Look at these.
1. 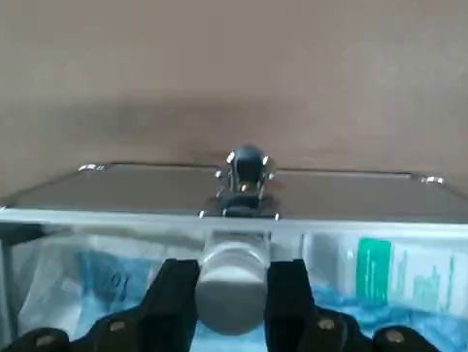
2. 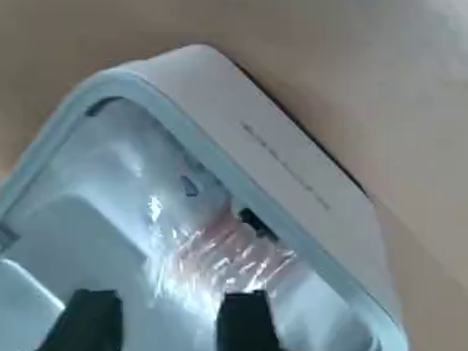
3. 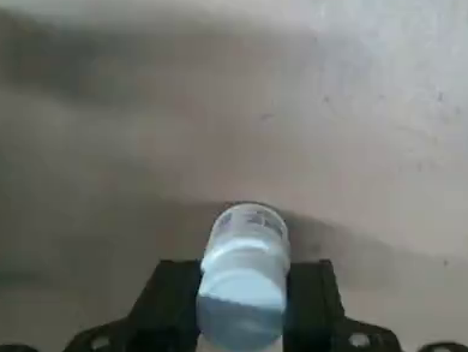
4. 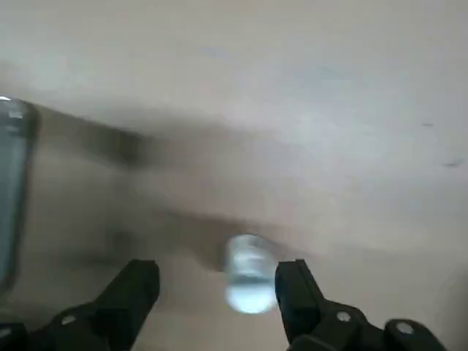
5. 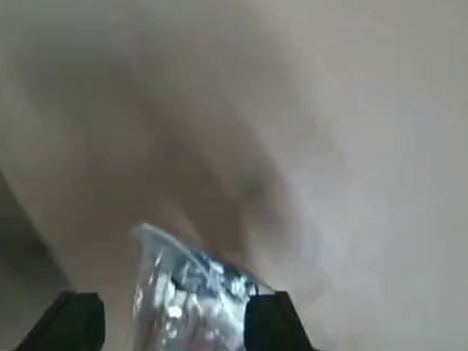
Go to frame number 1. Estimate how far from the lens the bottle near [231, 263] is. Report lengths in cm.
13.0 centimeters
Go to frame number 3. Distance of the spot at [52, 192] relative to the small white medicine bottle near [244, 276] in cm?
10.3 centimeters
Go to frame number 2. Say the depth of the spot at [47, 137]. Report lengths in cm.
16.1 centimeters
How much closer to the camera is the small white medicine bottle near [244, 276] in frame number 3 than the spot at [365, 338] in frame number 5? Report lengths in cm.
8.3 centimeters
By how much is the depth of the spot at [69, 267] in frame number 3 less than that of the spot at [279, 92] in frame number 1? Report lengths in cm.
5.0 centimeters
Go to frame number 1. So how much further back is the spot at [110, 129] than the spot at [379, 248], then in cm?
11.7 centimeters
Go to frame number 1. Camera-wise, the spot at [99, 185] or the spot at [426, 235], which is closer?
the spot at [426, 235]
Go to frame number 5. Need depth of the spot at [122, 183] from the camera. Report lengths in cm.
20.1 centimeters
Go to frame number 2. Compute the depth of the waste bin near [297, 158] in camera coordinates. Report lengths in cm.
21.1 centimeters
